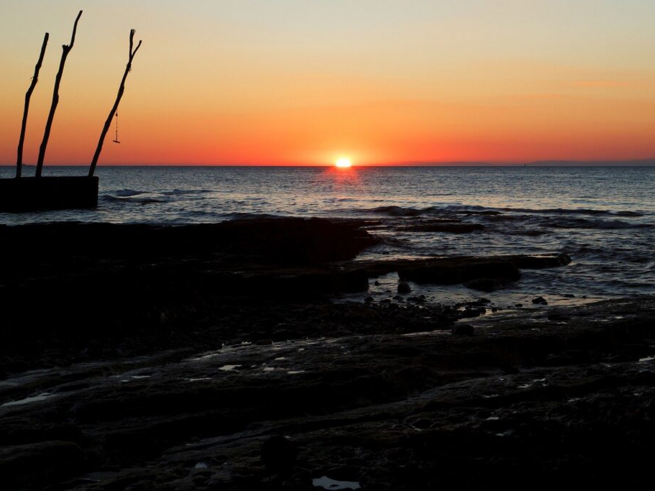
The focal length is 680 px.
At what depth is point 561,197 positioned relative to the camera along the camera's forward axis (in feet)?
186

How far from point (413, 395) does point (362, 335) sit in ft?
9.81

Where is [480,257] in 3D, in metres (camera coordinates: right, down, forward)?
(4.04, 0.30, 18.00)

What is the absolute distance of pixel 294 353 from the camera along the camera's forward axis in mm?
7250

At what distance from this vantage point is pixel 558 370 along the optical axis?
247 inches

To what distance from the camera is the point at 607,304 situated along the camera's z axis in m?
10.9

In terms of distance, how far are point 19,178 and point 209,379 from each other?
26217mm

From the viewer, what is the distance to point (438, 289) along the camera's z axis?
44.3ft

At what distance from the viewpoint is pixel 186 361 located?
7194 millimetres

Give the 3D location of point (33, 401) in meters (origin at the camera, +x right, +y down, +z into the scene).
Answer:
(-2.46, 1.31, 5.65)

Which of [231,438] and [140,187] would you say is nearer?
[231,438]

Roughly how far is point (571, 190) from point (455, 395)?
6789cm

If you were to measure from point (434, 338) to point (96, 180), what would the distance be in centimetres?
2734

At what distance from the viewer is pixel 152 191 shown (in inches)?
2584

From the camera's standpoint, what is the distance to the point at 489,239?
994 inches

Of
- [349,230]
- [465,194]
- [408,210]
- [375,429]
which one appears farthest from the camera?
[465,194]

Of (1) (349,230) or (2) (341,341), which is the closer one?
(2) (341,341)

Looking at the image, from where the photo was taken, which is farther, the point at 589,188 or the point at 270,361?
the point at 589,188

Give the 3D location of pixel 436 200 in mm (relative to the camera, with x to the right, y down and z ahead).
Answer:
(8867, -3641, 55664)

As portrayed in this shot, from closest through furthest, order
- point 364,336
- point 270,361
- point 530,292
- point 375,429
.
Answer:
point 375,429 < point 270,361 < point 364,336 < point 530,292

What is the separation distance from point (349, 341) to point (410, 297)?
4578 millimetres

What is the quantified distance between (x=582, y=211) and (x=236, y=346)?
116 ft

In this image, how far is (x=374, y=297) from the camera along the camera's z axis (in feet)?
41.1
